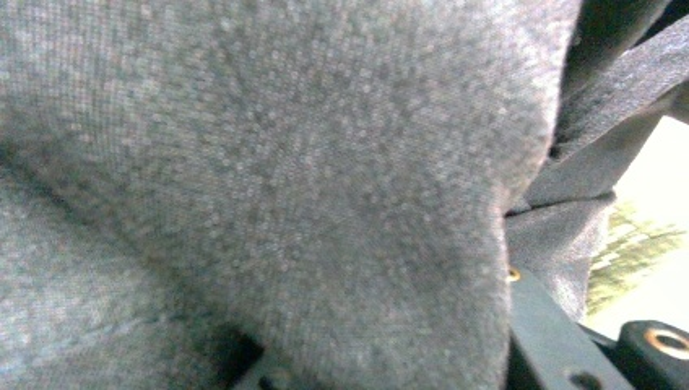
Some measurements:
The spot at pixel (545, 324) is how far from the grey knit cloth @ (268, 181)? about 5.7 centimetres
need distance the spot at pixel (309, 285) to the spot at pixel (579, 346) about 4.8 centimetres
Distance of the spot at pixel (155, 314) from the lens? about 6.1 centimetres
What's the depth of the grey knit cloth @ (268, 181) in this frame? about 5.6 centimetres
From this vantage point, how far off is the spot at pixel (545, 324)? about 6.5 centimetres
